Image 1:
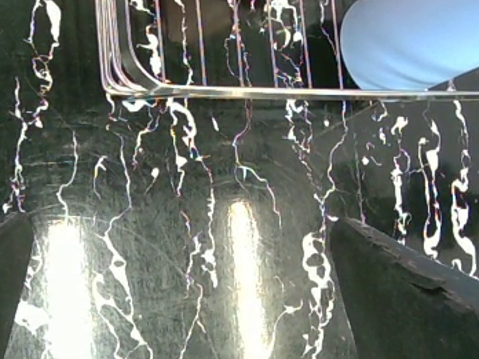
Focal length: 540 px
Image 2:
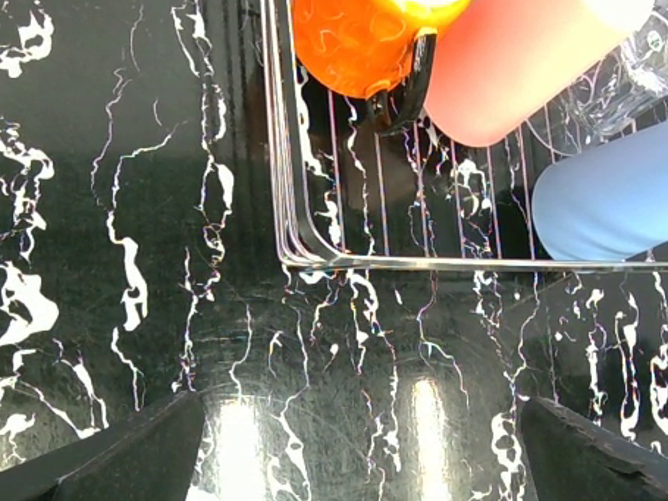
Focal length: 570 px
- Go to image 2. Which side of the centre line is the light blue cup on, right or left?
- Right.
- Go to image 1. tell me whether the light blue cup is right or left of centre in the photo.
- Right.
